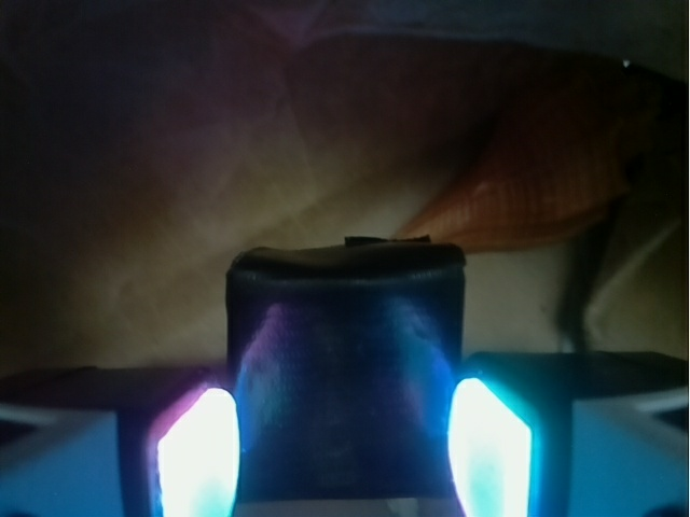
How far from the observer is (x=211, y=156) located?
87 millimetres

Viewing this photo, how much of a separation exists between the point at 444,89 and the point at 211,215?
6.6 cm

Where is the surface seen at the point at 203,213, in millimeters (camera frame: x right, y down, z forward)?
(-30, -12, 86)

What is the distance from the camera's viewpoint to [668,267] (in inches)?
3.59

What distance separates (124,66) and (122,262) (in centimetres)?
5.1

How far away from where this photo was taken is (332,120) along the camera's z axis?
0.087 metres

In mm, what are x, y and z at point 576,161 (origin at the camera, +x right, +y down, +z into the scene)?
(57, -23, 78)

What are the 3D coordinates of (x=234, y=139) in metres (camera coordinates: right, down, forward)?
(-0.023, -0.031, 0.088)

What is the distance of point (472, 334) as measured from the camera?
89 mm

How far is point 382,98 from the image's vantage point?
0.087m

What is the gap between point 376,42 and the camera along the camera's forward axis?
86mm

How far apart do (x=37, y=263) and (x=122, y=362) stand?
33mm

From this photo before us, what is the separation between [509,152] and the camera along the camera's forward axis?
8.2 cm

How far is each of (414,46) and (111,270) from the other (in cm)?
9.3

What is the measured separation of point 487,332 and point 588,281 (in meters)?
0.031

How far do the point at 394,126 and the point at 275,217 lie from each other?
0.122 feet

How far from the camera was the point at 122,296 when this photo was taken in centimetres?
8.3

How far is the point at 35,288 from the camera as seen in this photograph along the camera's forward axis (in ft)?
0.271
